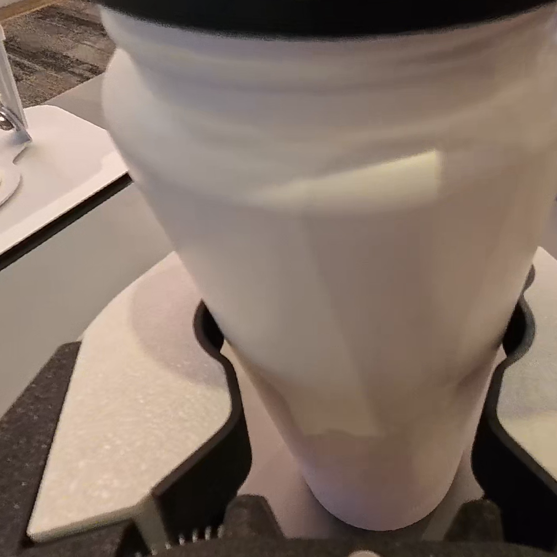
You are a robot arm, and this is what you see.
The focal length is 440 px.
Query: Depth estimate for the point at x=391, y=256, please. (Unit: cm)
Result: 5.1cm
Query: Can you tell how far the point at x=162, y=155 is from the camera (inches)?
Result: 2.1in
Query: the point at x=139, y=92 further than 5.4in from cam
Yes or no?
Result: no
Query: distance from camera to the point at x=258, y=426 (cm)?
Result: 22.3cm
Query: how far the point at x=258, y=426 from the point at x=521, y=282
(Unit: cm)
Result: 17.3cm
